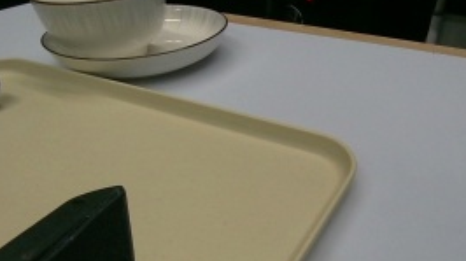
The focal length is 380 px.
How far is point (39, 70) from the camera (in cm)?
34.6
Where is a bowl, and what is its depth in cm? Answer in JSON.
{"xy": [98, 11], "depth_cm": 30.6}
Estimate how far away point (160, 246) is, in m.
0.189
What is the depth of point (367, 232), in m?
0.201
